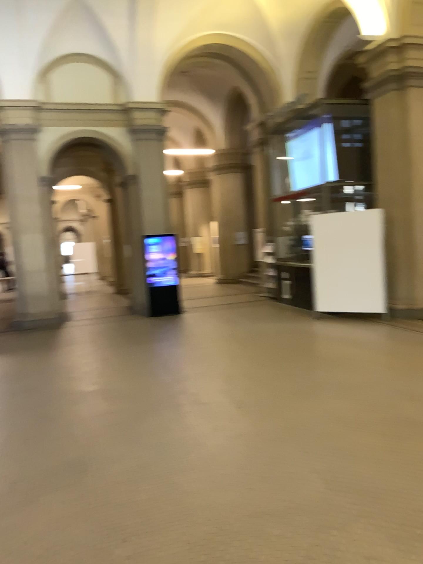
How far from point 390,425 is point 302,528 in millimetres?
1572

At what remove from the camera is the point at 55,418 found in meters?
4.41

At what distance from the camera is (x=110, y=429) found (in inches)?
161

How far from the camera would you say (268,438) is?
145 inches

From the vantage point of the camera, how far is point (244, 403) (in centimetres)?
445

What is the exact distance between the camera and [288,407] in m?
4.26

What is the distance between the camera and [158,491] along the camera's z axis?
3014mm

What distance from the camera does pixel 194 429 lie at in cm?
394

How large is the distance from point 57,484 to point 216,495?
1117 millimetres

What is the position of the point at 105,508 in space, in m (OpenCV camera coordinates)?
(-0.64, 1.42, 2.87)

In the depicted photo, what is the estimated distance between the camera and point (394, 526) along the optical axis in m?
2.50

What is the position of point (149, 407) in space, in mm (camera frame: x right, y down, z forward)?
(-583, 1264, 4527)

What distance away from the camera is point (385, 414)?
13.1ft

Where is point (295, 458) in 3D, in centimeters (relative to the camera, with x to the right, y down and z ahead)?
(60, 128, 332)
